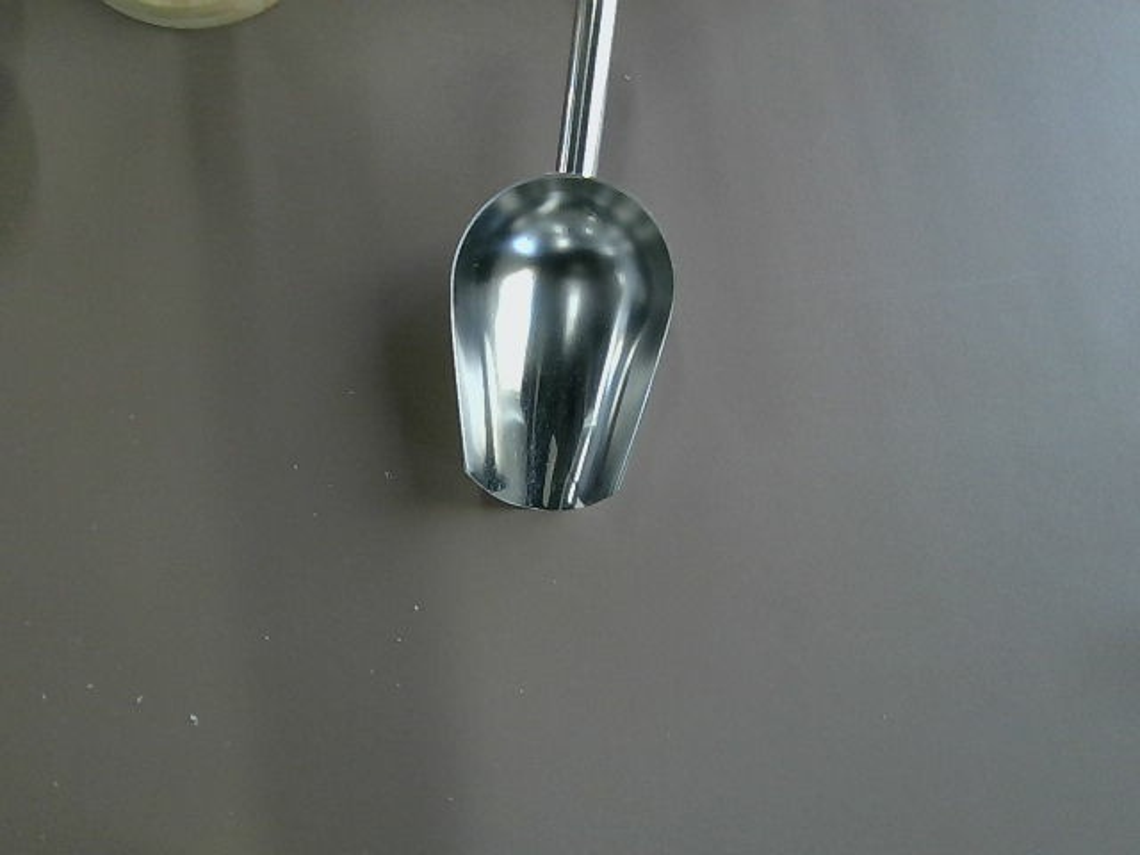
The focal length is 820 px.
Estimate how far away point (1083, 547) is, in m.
0.38
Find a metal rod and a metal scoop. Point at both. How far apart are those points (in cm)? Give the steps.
Metal rod: at (583, 111), depth ≈ 35.5 cm
Metal scoop: at (563, 268), depth ≈ 37.2 cm
Offset in the image plane ≈ 6.5 cm
Depth offset = 37.2 - 35.5 = 1.7 cm
Total distance = √(offset in the image plane² + depth offset²) = √(6.5² + 1.7²) = 6.7 cm
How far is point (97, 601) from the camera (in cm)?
38.5
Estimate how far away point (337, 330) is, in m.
0.40
